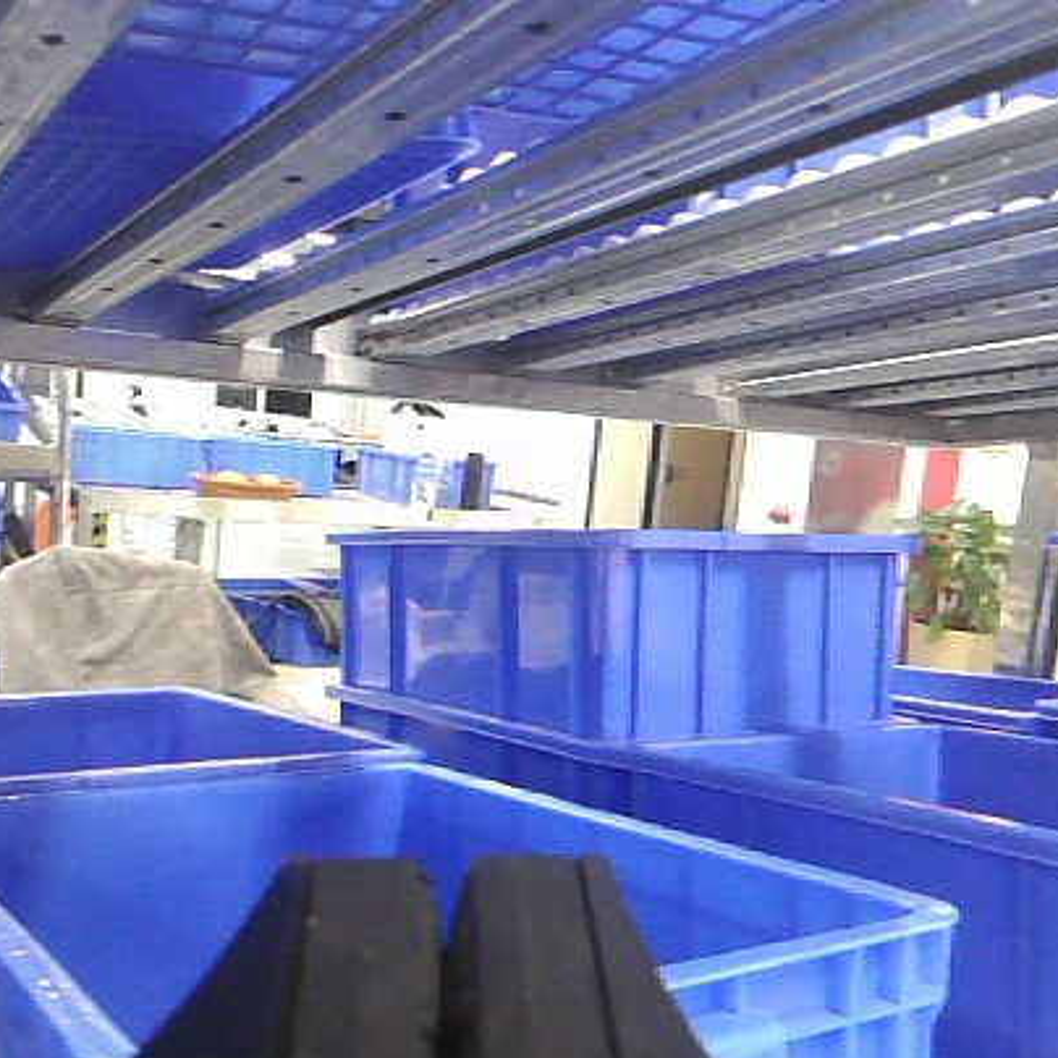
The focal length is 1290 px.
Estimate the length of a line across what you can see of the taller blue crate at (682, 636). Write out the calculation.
Actual span ~ 47.7 cm
Opposite edges: (346, 636), (894, 636)
Apparent span = 894 - 346 = 548 px
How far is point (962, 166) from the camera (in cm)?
68.8
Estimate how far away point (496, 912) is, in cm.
10.3
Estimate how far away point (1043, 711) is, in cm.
117.0
